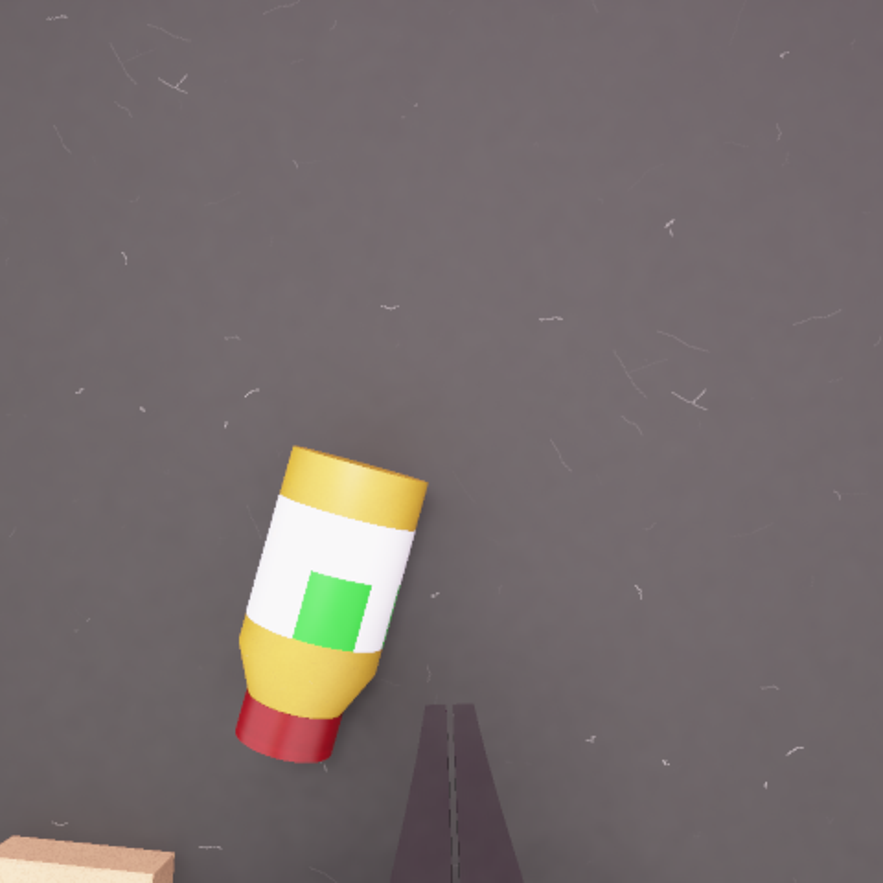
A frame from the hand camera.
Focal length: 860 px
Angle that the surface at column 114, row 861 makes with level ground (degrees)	89
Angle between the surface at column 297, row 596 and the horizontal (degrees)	9
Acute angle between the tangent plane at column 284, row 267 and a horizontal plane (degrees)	0
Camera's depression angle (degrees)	83
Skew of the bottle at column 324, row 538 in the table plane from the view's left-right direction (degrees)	74
